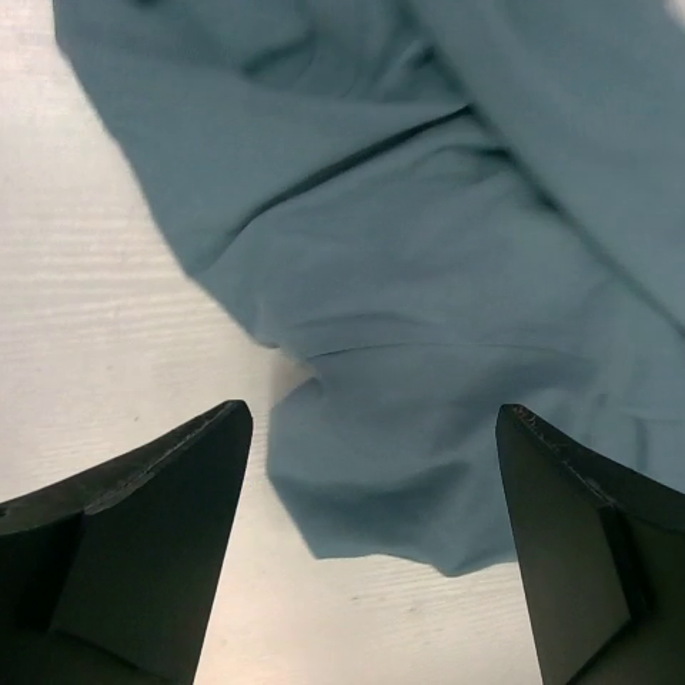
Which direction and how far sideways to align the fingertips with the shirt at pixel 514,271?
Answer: Right 65 mm
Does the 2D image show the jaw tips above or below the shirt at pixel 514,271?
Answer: Below
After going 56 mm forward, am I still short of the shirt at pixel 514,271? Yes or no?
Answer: Yes
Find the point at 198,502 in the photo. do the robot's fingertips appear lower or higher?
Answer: Higher
